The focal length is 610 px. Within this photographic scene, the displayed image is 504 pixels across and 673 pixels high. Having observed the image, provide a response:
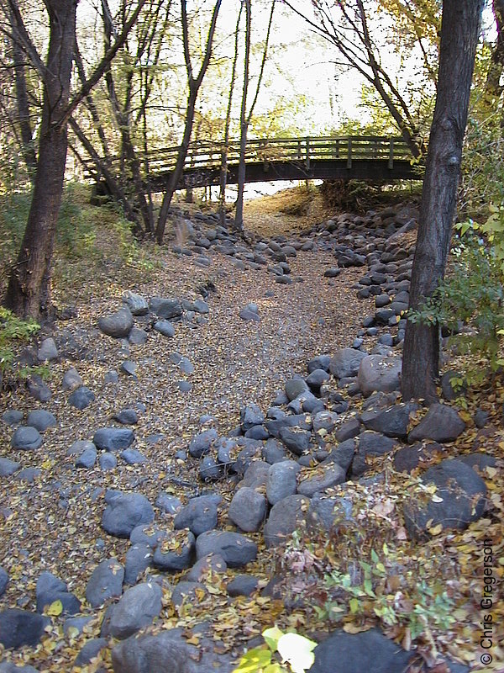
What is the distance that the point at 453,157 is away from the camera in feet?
13.9

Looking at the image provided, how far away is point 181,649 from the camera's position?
2.62m

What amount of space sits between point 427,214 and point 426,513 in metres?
2.15

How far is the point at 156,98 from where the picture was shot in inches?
383

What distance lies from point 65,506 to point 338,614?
252cm

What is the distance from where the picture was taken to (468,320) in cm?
432

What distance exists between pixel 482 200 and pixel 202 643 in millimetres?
4630

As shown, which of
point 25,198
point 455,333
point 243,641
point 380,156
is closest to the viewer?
point 243,641

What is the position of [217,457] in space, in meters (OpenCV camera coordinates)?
(-0.27, 0.95, 4.81)

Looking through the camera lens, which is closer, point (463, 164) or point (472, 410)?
point (472, 410)

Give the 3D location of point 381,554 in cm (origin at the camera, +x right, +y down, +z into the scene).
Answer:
(60, 101, 284)

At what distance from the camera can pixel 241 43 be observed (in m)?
12.1

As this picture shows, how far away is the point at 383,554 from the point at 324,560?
271mm

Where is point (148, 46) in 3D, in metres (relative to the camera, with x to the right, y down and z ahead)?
(-1.52, -4.23, 8.95)

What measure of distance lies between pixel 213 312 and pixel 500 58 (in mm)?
4485

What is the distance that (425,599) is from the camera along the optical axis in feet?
8.10

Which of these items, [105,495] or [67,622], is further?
[105,495]

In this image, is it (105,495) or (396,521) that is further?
(105,495)

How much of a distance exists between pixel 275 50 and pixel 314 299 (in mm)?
6796

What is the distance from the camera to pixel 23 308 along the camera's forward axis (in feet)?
19.3

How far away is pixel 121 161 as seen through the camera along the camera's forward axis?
895 centimetres

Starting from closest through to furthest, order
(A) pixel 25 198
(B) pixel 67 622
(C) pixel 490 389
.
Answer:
1. (B) pixel 67 622
2. (C) pixel 490 389
3. (A) pixel 25 198

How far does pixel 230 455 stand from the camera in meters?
4.80
